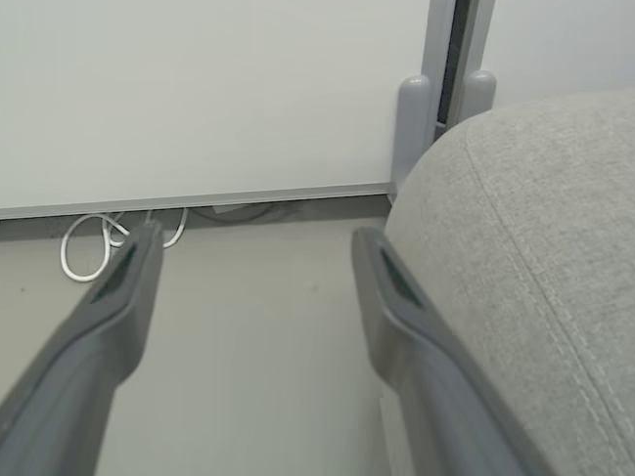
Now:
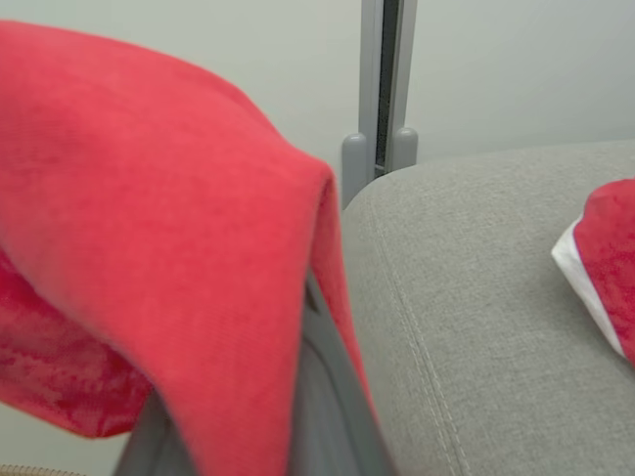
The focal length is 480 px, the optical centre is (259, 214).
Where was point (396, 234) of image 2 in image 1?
[521, 191]
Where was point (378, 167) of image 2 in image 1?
[439, 119]
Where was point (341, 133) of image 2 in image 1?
[399, 76]
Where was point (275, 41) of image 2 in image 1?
out of view
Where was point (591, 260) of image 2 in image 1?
out of view
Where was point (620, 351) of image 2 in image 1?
out of view
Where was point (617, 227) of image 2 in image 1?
out of view
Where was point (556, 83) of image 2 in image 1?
out of view
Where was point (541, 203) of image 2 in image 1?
out of view
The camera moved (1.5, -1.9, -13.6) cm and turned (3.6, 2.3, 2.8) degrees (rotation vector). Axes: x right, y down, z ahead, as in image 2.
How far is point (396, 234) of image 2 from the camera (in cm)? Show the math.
Match in image 1: (521, 191)
Lens distortion: small
Without the rotation = (521, 191) rotated by (-3.6, -2.3, -2.8) degrees = (495, 209)
Shift in x = 495 - 396 = 99 px
Pixels from centre = 495 - 259 = 236 px
Depth = (focal length * move right - pixels from centre * move ahead) / shift = (480 * 1.5 - 236 * (-13.6)) / 99 = (720 - (-3209.6)) / 99 = 3929.6 / 99 = 39.7 cm
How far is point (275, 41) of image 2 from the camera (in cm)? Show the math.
Match in image 1: out of view, so can't triangulate
Estimated depth ~ 66.2 cm
